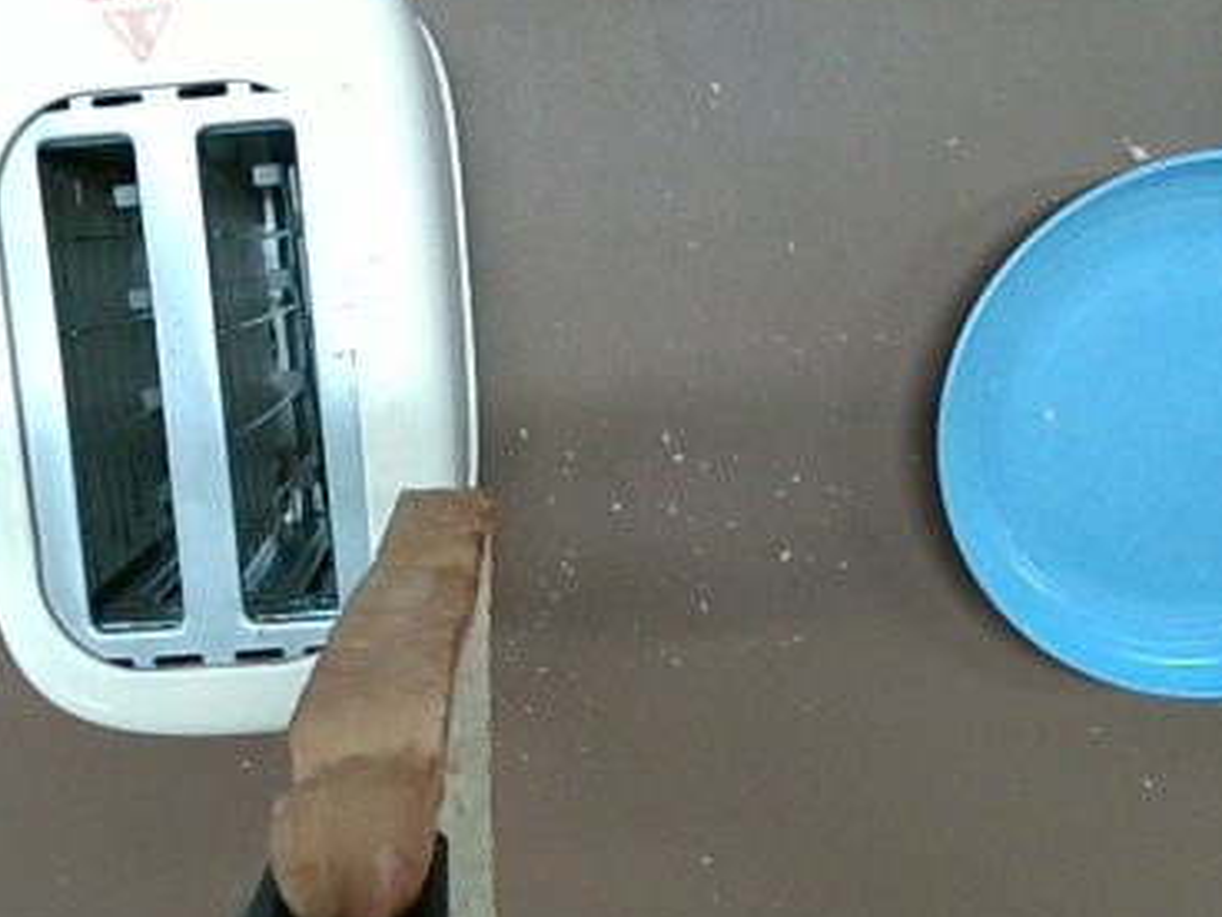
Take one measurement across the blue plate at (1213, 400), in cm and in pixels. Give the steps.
Real span ≈ 19.8 cm
Opposite edges: (1212, 151), (1212, 696)
Span in pixels = 696 − 151 = 545 px
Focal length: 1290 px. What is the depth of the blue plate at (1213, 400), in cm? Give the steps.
Depth = focal length × real span ÷ span in pixels = 1290 × 19.8 ÷ 545 = 46.9 cm
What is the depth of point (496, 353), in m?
0.485
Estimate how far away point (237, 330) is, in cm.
34.1
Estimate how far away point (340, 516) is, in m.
0.331
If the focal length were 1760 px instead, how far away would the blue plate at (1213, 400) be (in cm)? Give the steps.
Depth = focal length × real span ÷ span in pixels = 1760 × 19.8 ÷ 545 = 63.9 cm
